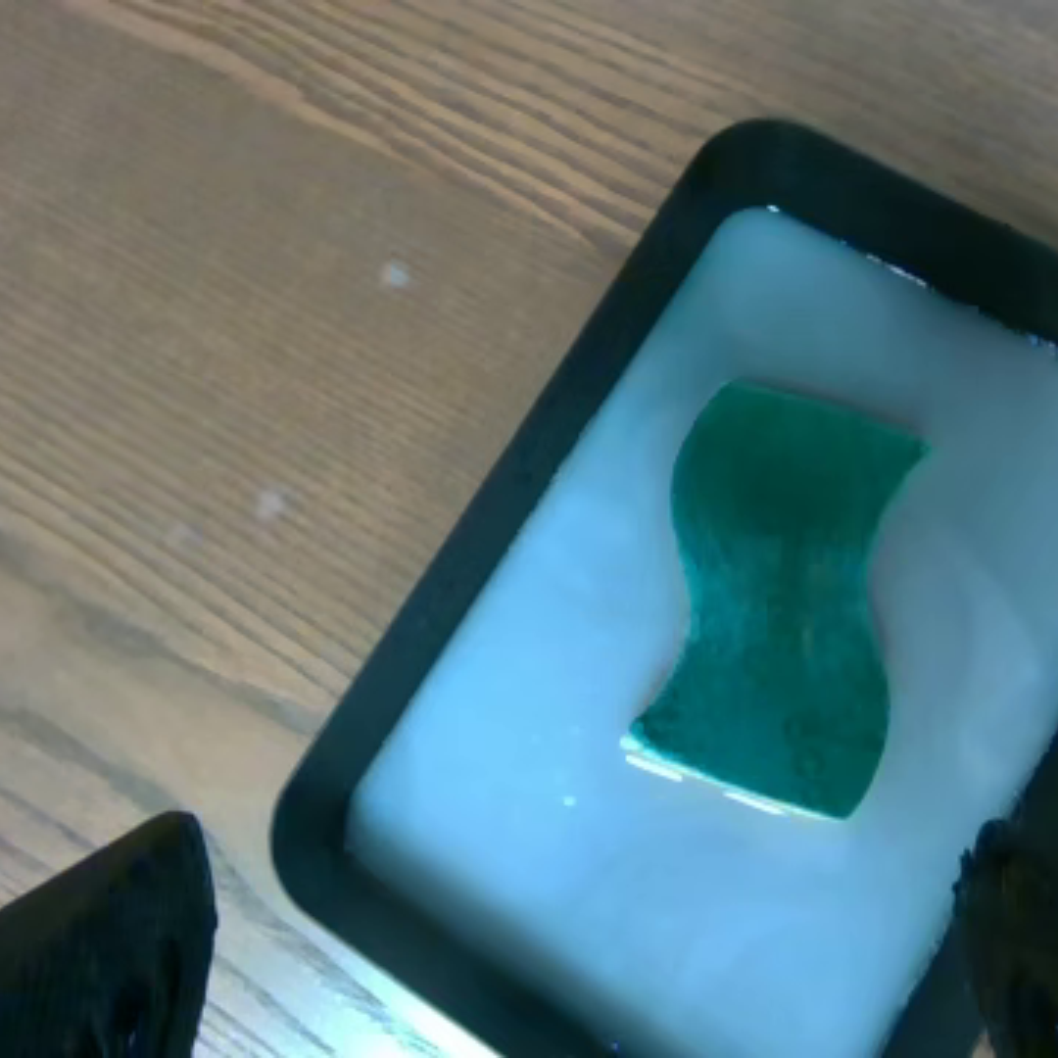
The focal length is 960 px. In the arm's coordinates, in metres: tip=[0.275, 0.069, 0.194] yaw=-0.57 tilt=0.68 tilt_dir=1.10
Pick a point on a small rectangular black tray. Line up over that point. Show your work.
Small rectangular black tray: at (771, 163)
Spot straight below the gripper: (636, 783)
Gap right in the picture ≈ 0.043 m
Gap up in the picture ≈ 0.189 m
Picture right, in the arm's axes = (cos(yaw), sin(yaw)) = (cos(-0.57), sin(-0.57)) = (0.842, -0.540)
Picture up, in the arm's axes = (-sin(yaw), cos(yaw)) = (0.540, 0.842)
Move = gap right × picture right + gap up × picture up = 0.043 × (0.842, -0.540) + 0.189 × (0.540, 0.842) = (0.138, 0.136) m
Goal = tip + move = (0.275, 0.069) + (0.138, 0.136) = (0.413, 0.205) m
Distance to move = √(0.138² + 0.136²) = 0.194 m
Lined up before the move (within 0.02 m)? 0.194 ≥ 0.02, so no
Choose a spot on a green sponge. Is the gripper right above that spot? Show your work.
Green sponge: at (765, 718)
Spot straight below the gripper: (636, 783)
Gap right in the picture ≈ 0.037 m
Gap up in the picture ≈ 0.019 m
Picture right, in the arm's axes = (cos(yaw), sin(yaw)) = (cos(-0.57), sin(-0.57)) = (0.842, -0.540)
Picture up, in the arm's axes = (-sin(yaw), cos(yaw)) = (0.540, 0.842)
Move = gap right × picture right + gap up × picture up = 0.037 × (0.842, -0.540) + 0.019 × (0.540, 0.842) = (0.041, -0.004) m
Goal = tip + move = (0.275, 0.069) + (0.041, -0.004) = (0.316, 0.065) m
Distance to move = √(0.041² + (-0.004)²) = 0.041 m
Lined up (within 0.02 m)? 0.041 ≥ 0.02, so no
